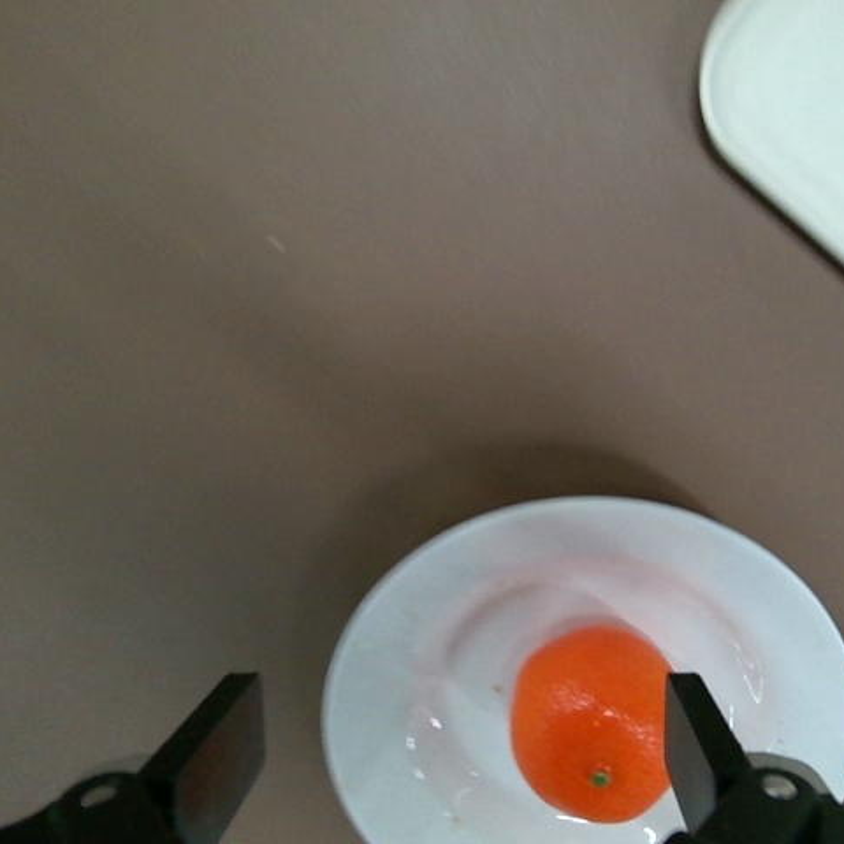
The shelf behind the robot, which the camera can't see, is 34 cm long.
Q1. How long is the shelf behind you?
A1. The shelf behind me is 34 cm long.

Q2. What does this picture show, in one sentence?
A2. It shows an orange citrus fruit on a white plate on a brownish surface, with a robot gripper's open black fingers at the bottom and part of another white object in the top right corner.

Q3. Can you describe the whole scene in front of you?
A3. I'm looking down at a plain brownish surface with a round white plate near the bottom right, and an orange citrus fruit sits on the plate. Part of a white object with a rounded corner shows at the top right. The two dark fingers of my gripper are visible along the bottom edge.

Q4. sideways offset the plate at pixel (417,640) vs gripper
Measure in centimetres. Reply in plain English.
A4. Laterally, the plate at pixel (417,640) lies away from the gripper tips by 3.0 centimeters to the left.

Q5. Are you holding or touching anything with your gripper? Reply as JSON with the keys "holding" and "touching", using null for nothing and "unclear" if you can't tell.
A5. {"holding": null, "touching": "unclear"}

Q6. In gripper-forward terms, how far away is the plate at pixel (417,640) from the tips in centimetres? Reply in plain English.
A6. In the pointing direction, the distance still to close between the jaws and the plate at pixel (417,640) is 12.9 centimeters.

